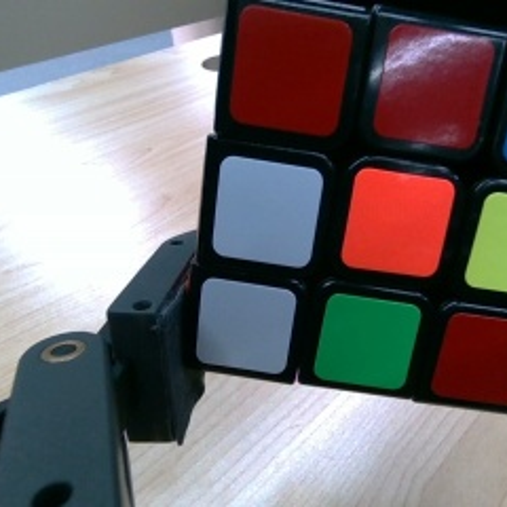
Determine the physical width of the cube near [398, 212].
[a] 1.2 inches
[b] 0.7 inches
[b] 0.7 inches
